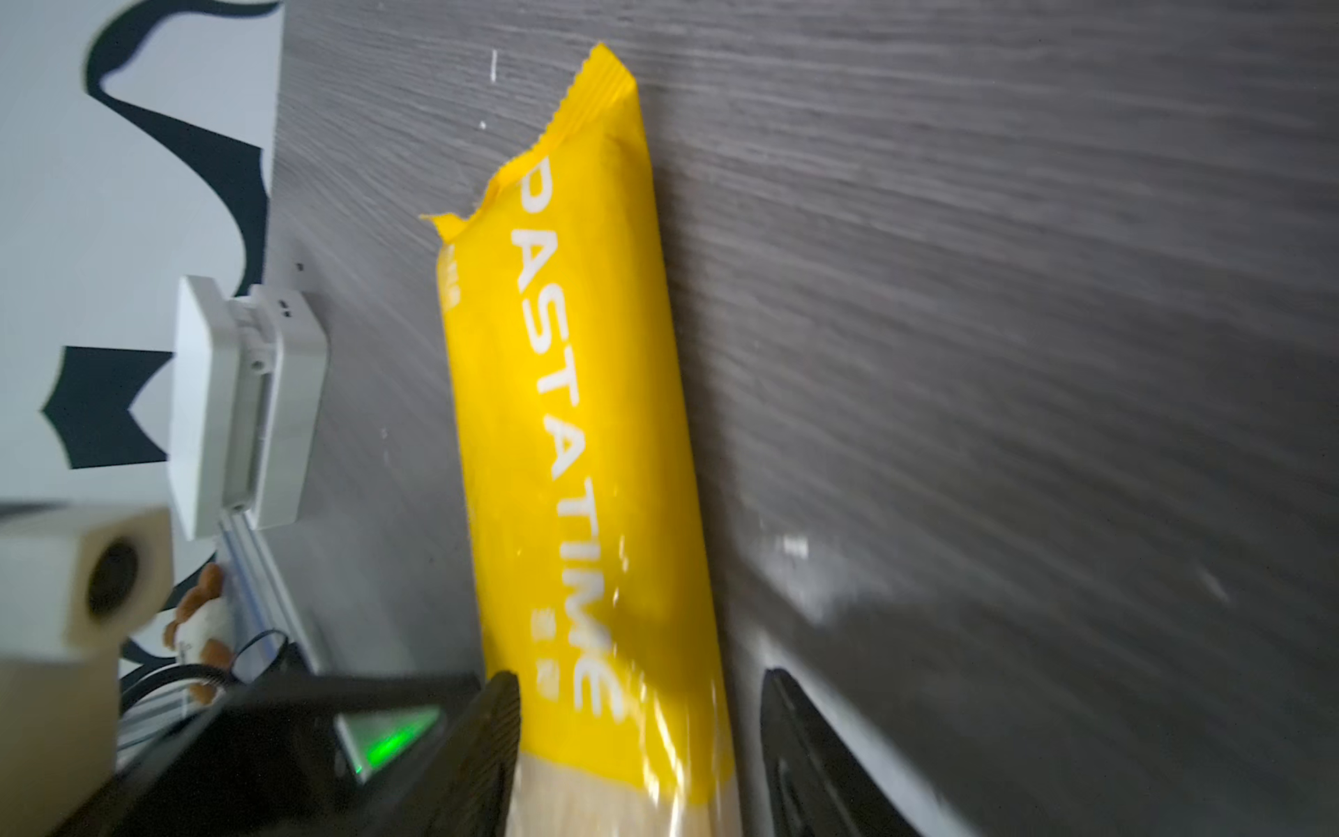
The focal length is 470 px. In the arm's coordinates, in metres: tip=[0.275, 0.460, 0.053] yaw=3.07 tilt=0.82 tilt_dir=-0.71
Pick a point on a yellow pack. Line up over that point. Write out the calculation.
Yellow pack: pixel (597, 617)
Going straight down, the gripper lands at: (668, 668)
Offset right in the picture ≈ -0.019 m
Offset up in the picture ≈ 0.007 m
Picture right, in the arm's axes = (cos(yaw), sin(yaw)) = (cos(3.07), sin(3.07)) = (-0.997, 0.072)
Picture up, in the arm's axes = (-sin(yaw), cos(yaw)) = (-0.072, -0.997)
Move = offset right × picture right + offset up × picture up = -0.019 × (-0.997, 0.072) + 0.007 × (-0.072, -0.997) = (0.018, -0.008) m
Target = tip + move = (0.275, 0.460) + (0.018, -0.008) = (0.293, 0.452) m
Length of the move = √(0.018² + (-0.008)²) = 0.01970 m
Lined up before the move (within 0.02 m)? 0.01970 < 0.02, so yes
